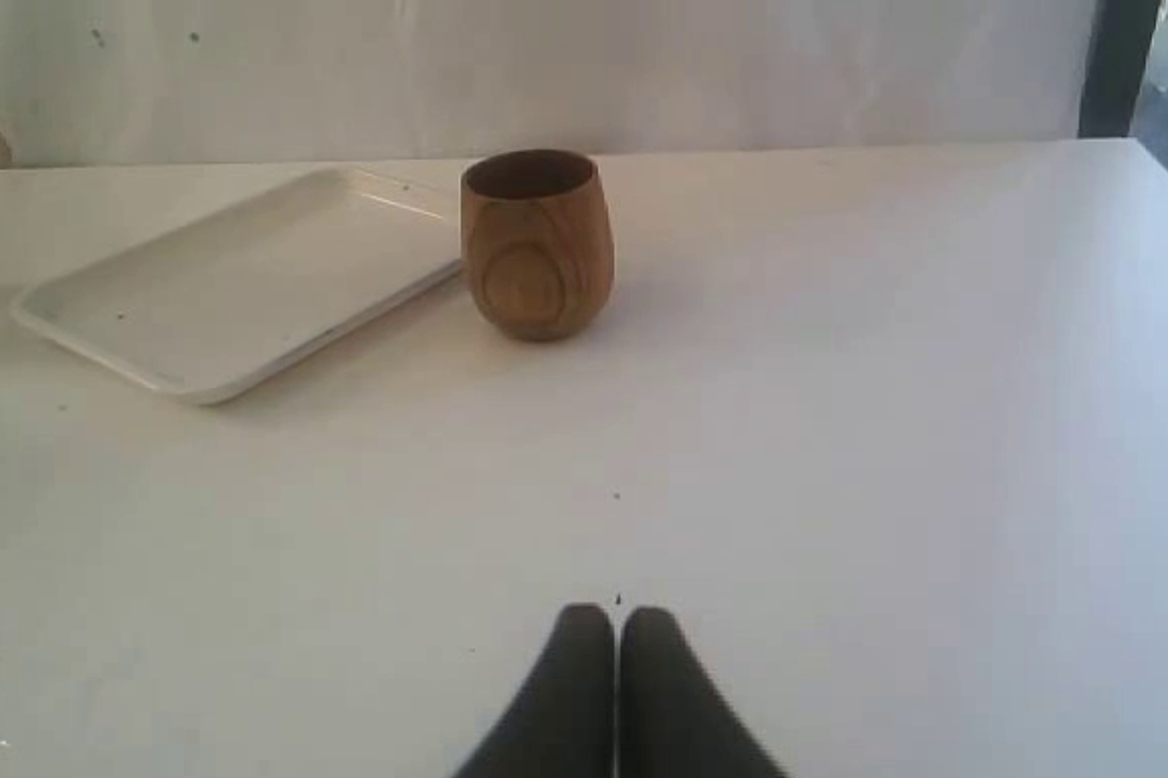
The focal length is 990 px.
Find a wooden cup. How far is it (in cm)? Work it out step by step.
Pixel: (534, 213)
Edges: (535, 150), (541, 340)
Size in the image = √((541 - 535)² + (340 - 150)²) = 190 px
Real size ≈ 9.0 cm
Depth = focal length × real size / size in the image = 990 × 9.0 / 190 = 46.9 cm
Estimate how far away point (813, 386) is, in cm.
43.5
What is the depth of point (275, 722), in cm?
30.3
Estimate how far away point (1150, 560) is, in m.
0.335
